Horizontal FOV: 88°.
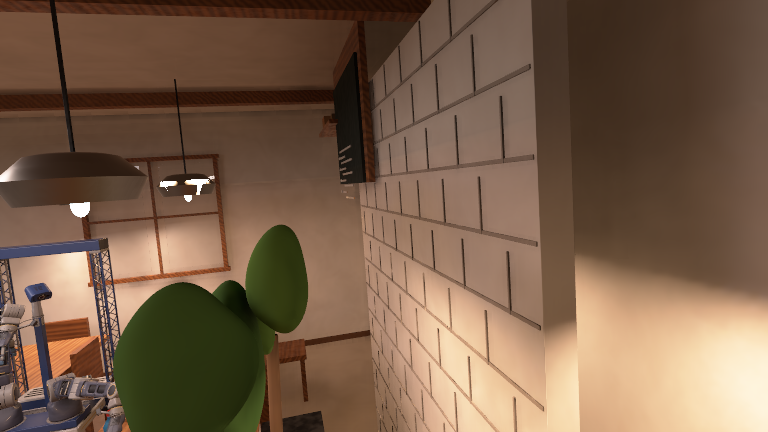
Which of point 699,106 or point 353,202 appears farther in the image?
point 353,202

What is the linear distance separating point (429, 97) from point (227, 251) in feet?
14.518

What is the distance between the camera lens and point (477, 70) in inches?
44.03

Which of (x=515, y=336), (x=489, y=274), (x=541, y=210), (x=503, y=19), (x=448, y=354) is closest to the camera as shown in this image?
(x=541, y=210)

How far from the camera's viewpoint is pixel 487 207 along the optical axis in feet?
3.719

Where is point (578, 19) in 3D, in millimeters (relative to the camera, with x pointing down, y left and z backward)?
(-665, -658, -1359)

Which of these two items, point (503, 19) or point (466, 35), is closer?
point (503, 19)

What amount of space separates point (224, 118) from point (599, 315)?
4896mm

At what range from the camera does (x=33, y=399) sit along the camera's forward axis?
2.282 meters

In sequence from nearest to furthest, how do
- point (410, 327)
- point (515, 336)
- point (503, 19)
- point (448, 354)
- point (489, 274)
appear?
1. point (503, 19)
2. point (515, 336)
3. point (489, 274)
4. point (448, 354)
5. point (410, 327)

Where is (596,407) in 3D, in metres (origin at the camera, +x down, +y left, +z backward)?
(0.688, -0.763, -1.443)

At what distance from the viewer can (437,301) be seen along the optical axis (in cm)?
159.8

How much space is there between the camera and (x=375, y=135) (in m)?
2.367

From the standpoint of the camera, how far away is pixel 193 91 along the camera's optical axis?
13.077 feet

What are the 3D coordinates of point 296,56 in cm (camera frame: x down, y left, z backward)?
(-124.9, 68.5, -314.7)

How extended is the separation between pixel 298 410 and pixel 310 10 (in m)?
3.557

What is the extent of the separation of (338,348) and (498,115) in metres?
4.879

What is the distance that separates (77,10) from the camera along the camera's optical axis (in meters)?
1.824

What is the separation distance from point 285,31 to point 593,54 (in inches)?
78.42

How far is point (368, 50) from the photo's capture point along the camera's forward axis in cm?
312.7

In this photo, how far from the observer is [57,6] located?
177.4cm

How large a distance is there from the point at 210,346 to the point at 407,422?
181.6 centimetres

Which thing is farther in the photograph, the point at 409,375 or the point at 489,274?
the point at 409,375
